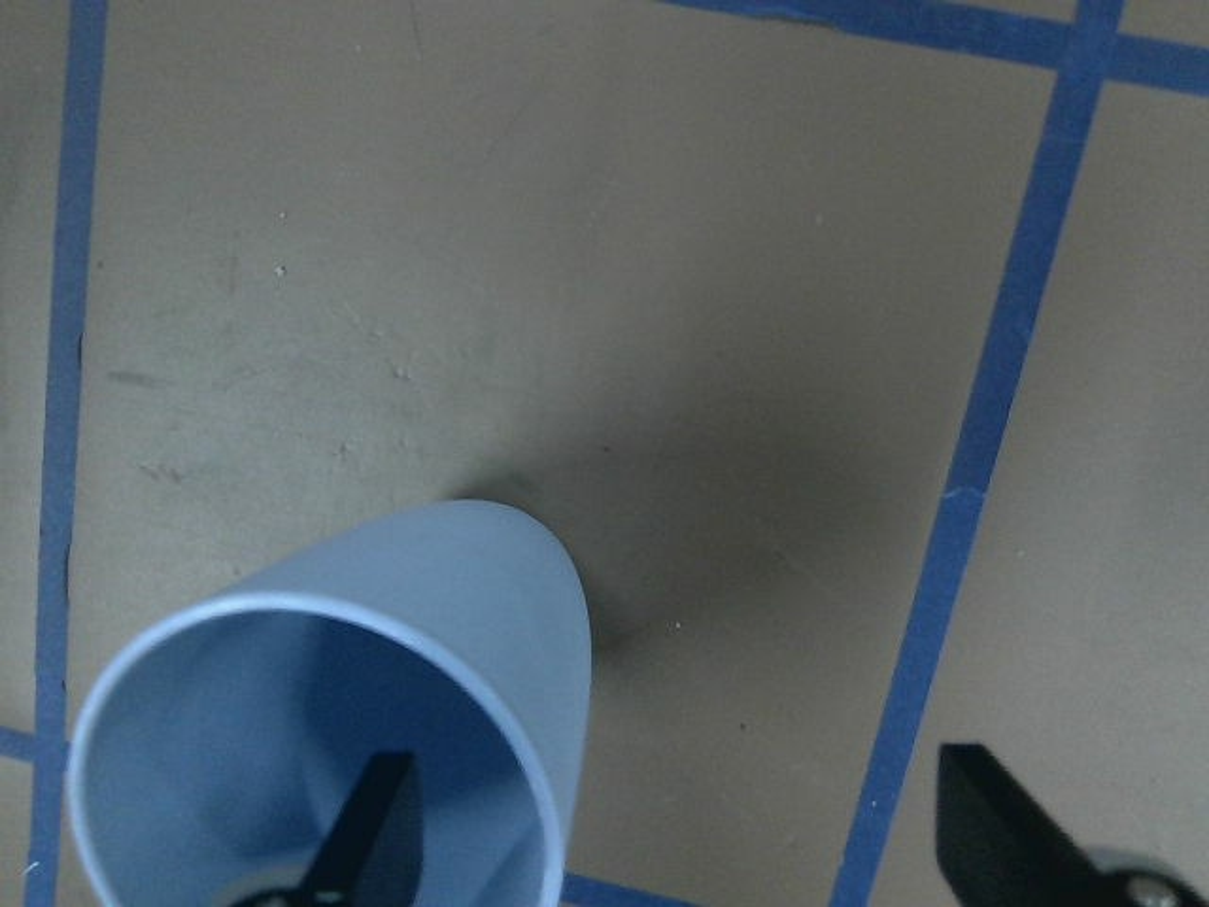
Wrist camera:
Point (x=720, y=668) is 0 inches above the table.
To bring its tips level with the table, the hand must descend 3 inches.
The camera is 8 inches above the table.
